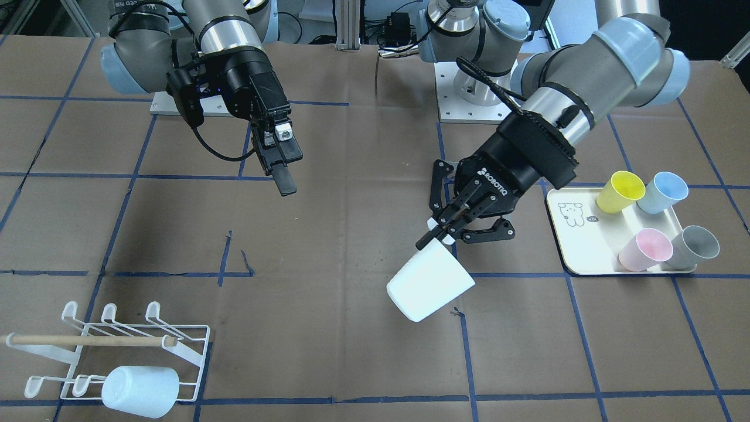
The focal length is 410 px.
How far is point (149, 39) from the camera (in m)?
0.600
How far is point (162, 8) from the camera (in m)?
0.614
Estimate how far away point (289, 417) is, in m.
0.717
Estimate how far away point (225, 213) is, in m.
0.914
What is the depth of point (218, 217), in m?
0.906
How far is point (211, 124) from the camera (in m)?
1.037
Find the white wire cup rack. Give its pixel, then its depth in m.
(102, 349), 0.752 m
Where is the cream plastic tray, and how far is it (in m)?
(590, 240), 0.920 m
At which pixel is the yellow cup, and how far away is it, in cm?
(623, 189), 93.7 cm
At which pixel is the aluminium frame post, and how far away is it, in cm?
(347, 12), 109.0 cm
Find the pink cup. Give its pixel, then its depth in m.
(650, 247), 0.873 m
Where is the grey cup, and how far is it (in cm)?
(694, 244), 88.0 cm
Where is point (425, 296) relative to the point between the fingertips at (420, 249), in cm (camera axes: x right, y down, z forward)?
0.1, 5.0, -2.9
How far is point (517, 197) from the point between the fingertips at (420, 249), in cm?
12.5
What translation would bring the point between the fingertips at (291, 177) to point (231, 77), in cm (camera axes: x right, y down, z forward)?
-7.2, -12.1, -0.4
